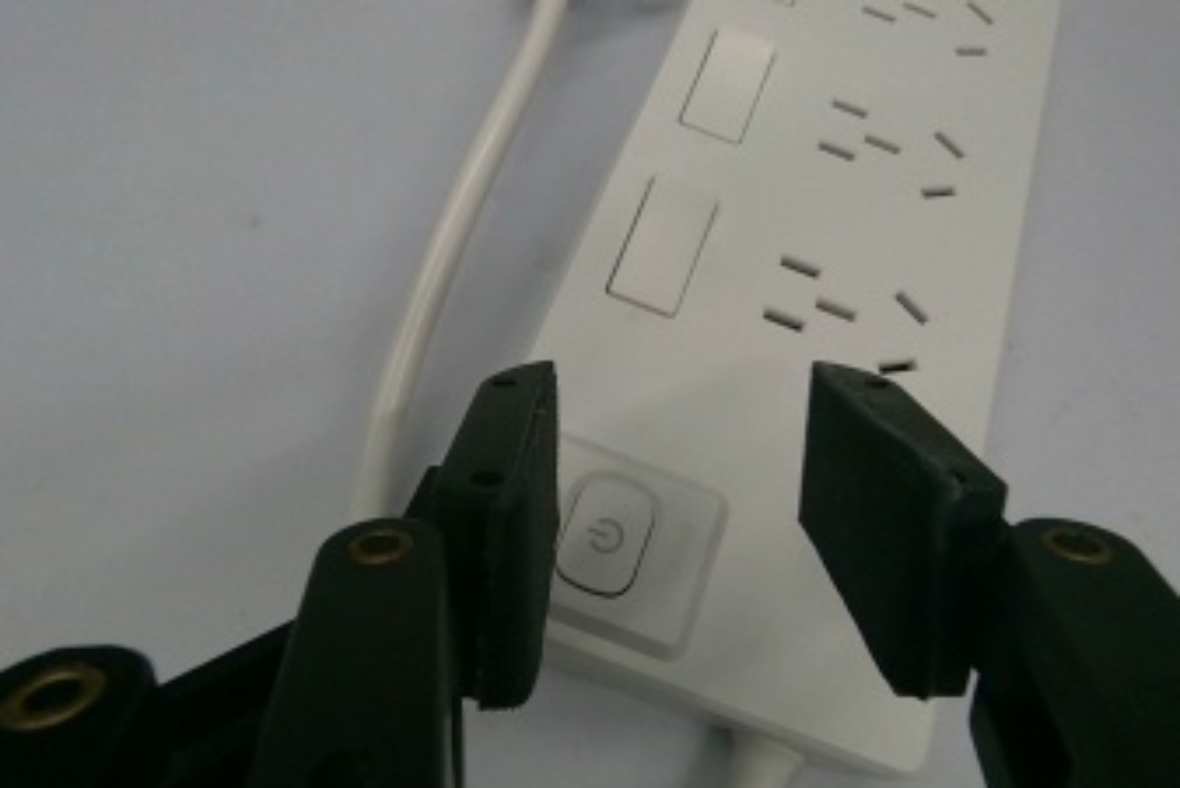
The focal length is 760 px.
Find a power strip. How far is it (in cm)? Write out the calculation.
Position in the image: (803, 236)
Edges: (552, 310), (989, 391)
Size in pixels = √((989 - 552)² + (391 - 310)²) = 444 px
Actual size ≈ 8.3 cm
Depth = focal length · actual size / size in pixels = 760 · 8.3 / 444 = 14.2 cm
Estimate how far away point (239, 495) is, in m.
0.144
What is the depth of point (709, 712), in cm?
12.1
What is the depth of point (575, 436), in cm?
13.0
